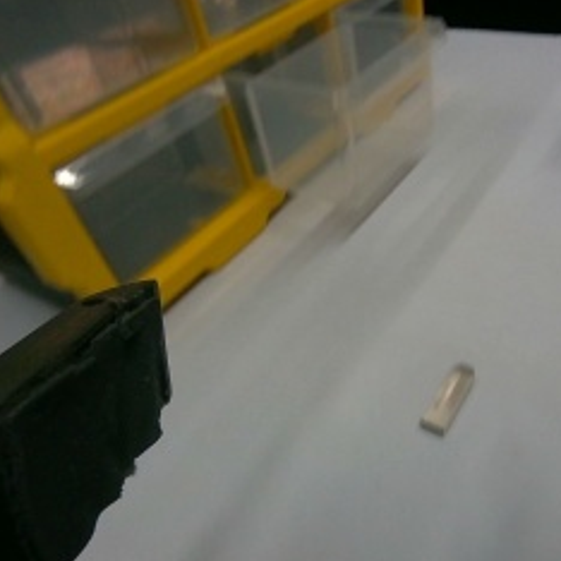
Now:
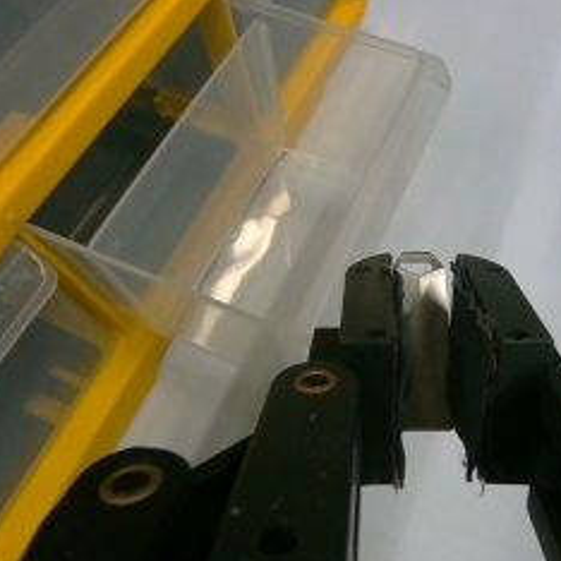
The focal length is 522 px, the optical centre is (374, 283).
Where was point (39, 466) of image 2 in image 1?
[193, 237]
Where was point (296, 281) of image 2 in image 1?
[359, 186]
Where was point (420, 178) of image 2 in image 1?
[450, 142]
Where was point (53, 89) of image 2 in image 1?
[245, 22]
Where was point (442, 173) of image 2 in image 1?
[466, 139]
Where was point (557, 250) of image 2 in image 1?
[542, 170]
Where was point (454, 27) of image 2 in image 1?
[485, 77]
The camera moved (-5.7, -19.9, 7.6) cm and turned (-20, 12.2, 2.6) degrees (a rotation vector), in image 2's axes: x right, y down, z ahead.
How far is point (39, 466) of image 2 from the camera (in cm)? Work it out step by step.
In image 1: (193, 237)
Lens distortion: small
With the camera's turn undone = (193, 237) rotated by (20, -12.2, -2.6) degrees = (21, 35)
Parallax in y = 35 - 466 = -431 px
Pixels from centre = 35 - 283 = -248 px
Depth = (focal length × move down - pixels from centre × move ahead) / parallax = (522 × (-19.9) - (-248) × 7.6) / (-431) = (-10387.8 - (-1884.8)) / (-431) = -8503 / (-431) = 19.7 cm
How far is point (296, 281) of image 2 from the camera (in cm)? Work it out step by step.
In image 1: (359, 186)
Lens distortion: small
With the camera's turn undone = (359, 186) rotated by (20, -12.2, -2.6) degrees = (224, -29)
Parallax in y = -29 - 281 = -310 px
Pixels from centre = -29 - 283 = -312 px
Depth = (focal length × move down - pixels from centre × move ahead) / parallax = (522 × (-19.9) - (-312) × 7.6) / (-310) = (-10387.8 - (-2371.2)) / (-310) = -8016.6 / (-310) = 25.9 cm
